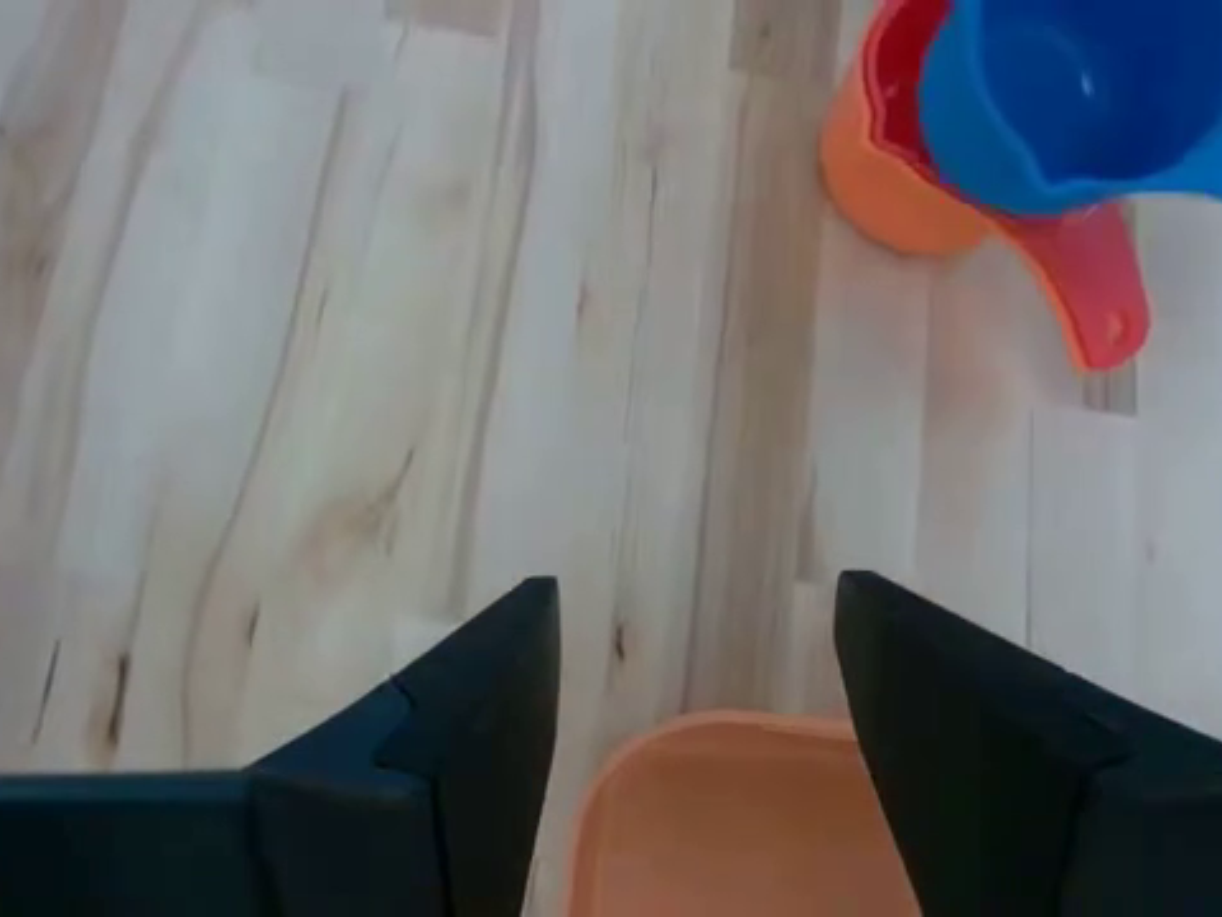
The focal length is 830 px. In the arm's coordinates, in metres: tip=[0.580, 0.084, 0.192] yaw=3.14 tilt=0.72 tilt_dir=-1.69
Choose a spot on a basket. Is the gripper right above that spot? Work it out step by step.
Basket: at (729, 816)
Going straight down, the gripper lands at: (601, 714)
Error right in the picture: about 0.042 m
Error up in the picture: about -0.032 m
Picture right, in the arm's axes = (cos(yaw), sin(yaw)) = (cos(3.14), sin(3.14)) = (-1.000, 0.002)
Picture up, in the arm's axes = (-sin(yaw), cos(yaw)) = (-0.002, -1.000)
Move = error right * picture right + error up * picture up = 0.042 * (-1.000, 0.002) + (-0.032) * (-0.002, -1.000) = (-0.042, 0.032) m
Target = tip + move = (0.580, 0.084) + (-0.042, 0.032) = (0.538, 0.116) m
Length of the move = sqrt((-0.042)^2 + 0.032^2) = 0.053 m
Lined up (within 0.02 m)? 0.053 >= 0.02, so no
